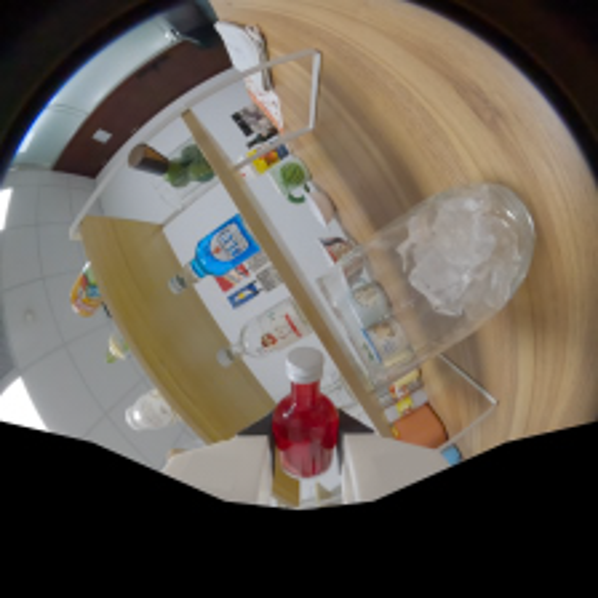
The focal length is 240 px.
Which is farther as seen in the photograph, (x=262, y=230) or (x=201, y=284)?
(x=201, y=284)

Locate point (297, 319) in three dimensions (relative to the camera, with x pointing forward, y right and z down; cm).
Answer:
(19.3, -0.1, 1.5)

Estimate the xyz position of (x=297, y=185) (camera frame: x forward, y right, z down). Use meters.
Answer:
(0.571, -0.004, -0.308)

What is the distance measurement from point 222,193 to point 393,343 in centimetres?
215.4

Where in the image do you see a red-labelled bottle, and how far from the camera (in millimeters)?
[273, 327], 195 millimeters

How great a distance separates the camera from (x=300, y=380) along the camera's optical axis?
0.308 ft

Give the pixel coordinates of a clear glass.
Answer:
(428, 300)

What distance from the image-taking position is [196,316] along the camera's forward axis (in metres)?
0.33

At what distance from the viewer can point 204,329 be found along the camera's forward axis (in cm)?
33.3

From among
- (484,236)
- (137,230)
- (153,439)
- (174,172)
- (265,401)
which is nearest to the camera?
(484,236)

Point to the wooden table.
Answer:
[441, 108]

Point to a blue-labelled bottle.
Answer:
[228, 246]

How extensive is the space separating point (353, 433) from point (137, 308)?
0.806 feet

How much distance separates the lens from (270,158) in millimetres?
546

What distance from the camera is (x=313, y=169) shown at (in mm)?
501

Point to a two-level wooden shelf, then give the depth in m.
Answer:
(260, 228), 0.163 m

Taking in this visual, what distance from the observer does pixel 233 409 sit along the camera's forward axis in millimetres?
280

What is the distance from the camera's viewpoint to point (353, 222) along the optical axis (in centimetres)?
48.2

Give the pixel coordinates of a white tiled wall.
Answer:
[54,268]

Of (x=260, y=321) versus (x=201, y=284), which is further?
(x=201, y=284)

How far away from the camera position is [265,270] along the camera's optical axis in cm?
198.0

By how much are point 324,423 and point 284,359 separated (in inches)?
83.40

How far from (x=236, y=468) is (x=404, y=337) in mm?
83
